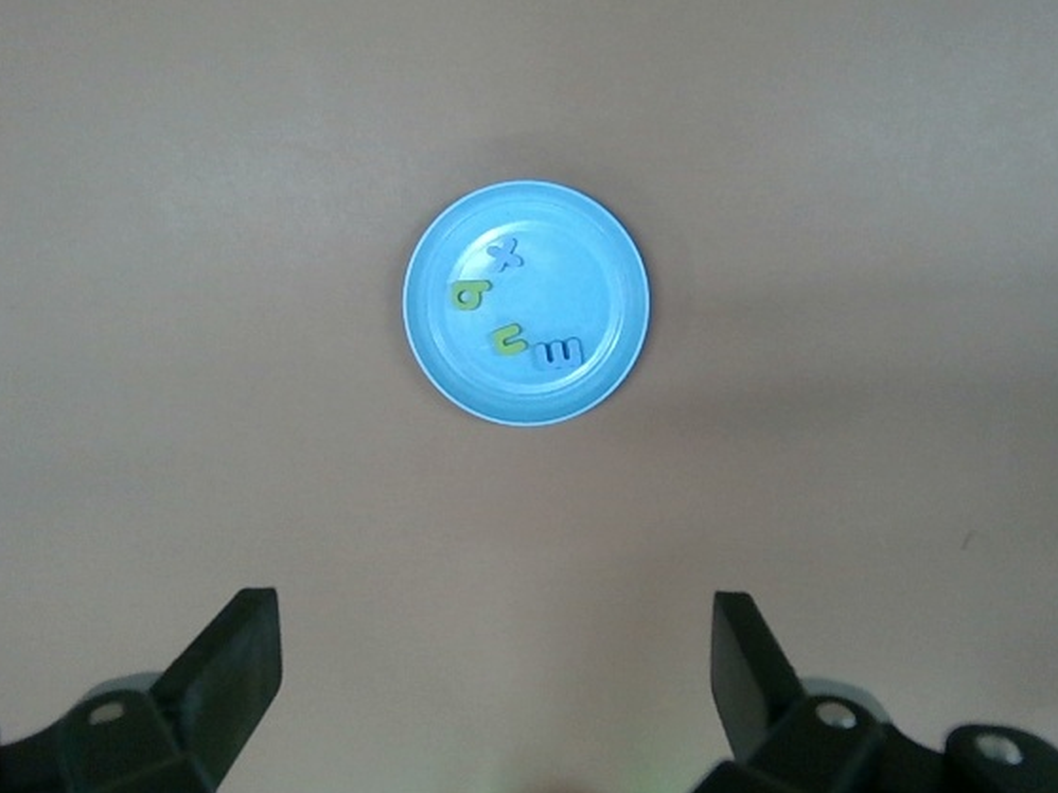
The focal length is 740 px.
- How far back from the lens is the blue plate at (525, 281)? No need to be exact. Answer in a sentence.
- From the lens, the blue plate at (525, 281) is about 24 in away.
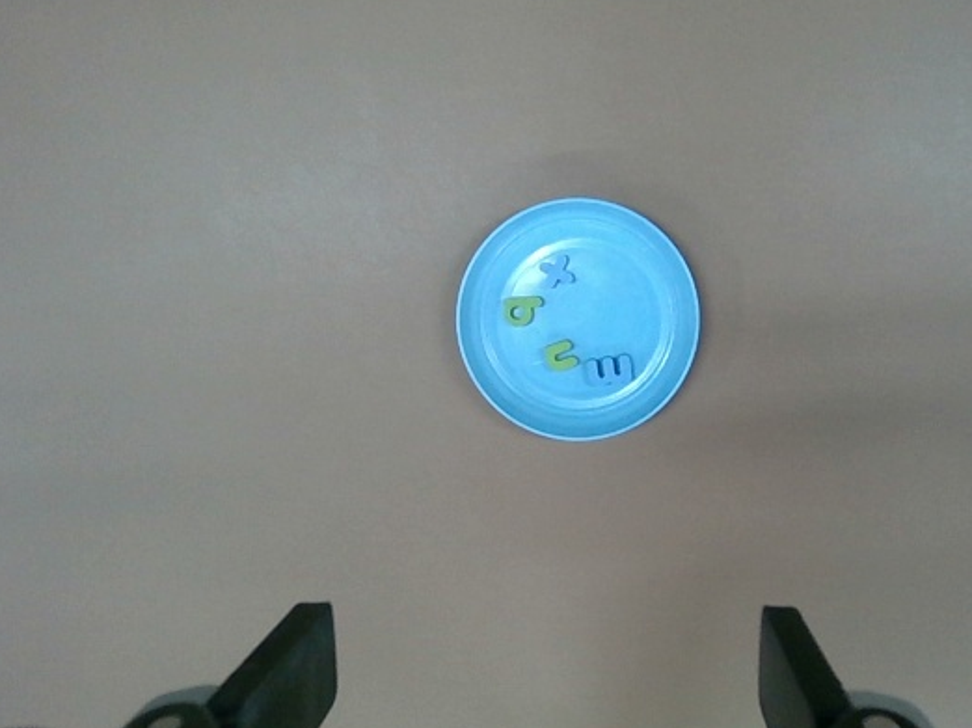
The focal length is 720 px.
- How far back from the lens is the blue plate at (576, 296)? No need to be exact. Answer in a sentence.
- From the lens, the blue plate at (576, 296) is about 24 in away.
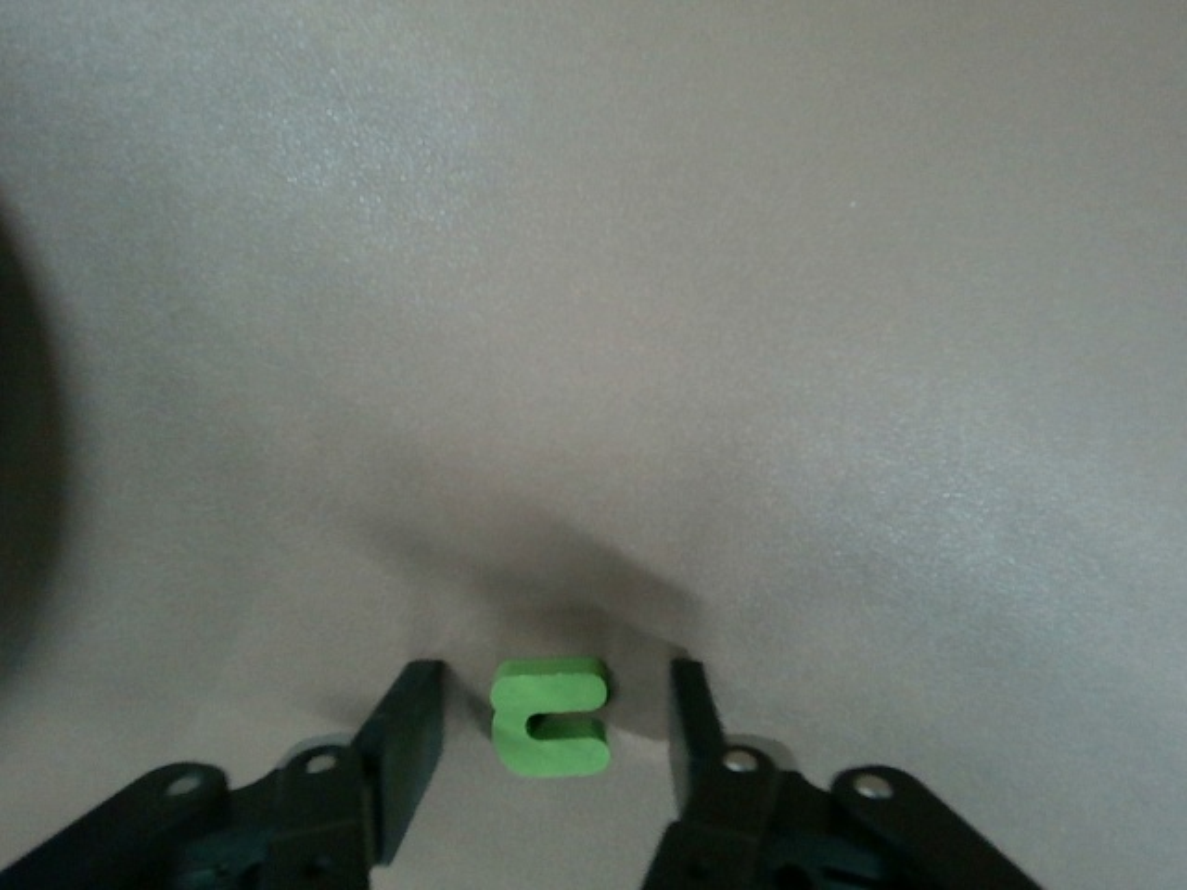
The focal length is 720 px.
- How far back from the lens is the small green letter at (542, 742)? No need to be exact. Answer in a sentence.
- From the lens, the small green letter at (542, 742) is about 6 in away.
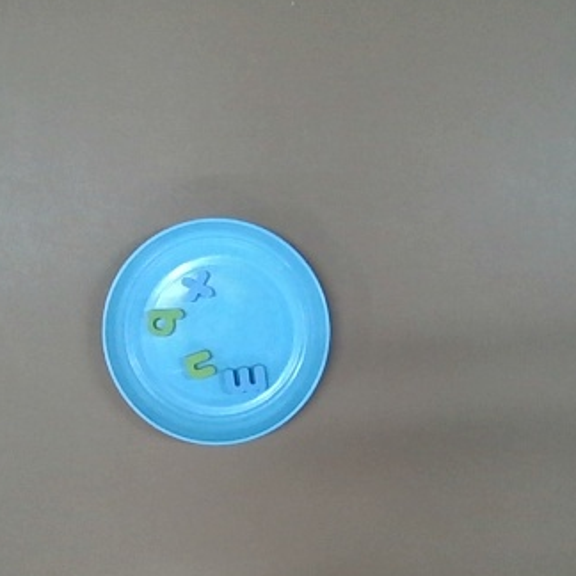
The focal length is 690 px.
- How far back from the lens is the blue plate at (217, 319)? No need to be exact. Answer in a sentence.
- From the lens, the blue plate at (217, 319) is about 25 in away.
